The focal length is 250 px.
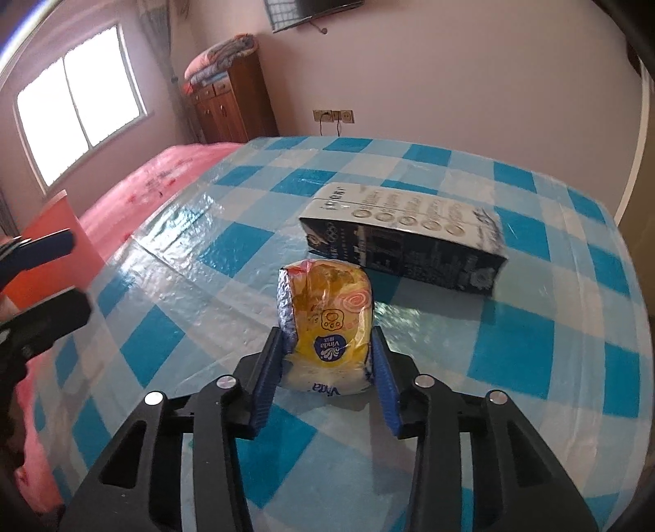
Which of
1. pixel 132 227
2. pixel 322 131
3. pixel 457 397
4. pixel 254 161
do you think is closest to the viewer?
pixel 457 397

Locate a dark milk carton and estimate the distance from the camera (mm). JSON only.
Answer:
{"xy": [403, 237], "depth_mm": 145}

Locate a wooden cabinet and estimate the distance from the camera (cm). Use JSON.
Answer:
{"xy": [229, 102], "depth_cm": 155.4}

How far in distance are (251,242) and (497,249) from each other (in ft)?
0.628

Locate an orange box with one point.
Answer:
(52,281)

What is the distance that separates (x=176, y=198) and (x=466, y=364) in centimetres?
40.2

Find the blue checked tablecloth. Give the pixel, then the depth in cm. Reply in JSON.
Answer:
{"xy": [184, 254], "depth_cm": 22.4}

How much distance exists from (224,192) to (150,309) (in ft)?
0.584

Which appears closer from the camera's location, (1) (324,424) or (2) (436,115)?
(1) (324,424)

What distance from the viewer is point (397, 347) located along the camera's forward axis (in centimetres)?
13.4

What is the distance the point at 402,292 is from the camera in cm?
15.8

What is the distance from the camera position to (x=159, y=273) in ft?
0.696

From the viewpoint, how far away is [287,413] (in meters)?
0.118

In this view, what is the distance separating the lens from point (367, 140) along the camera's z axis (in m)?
0.336

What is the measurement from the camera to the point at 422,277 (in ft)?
0.521

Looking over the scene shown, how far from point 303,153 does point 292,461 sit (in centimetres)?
35.4

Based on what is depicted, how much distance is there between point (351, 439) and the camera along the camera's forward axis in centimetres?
10.5

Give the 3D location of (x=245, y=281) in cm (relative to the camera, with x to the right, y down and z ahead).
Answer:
(-6.5, 0.8, 18.6)

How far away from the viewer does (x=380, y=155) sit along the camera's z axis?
294 millimetres

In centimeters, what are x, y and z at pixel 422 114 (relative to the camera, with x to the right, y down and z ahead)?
(49.2, -82.7, 108.5)

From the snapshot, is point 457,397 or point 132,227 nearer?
point 457,397
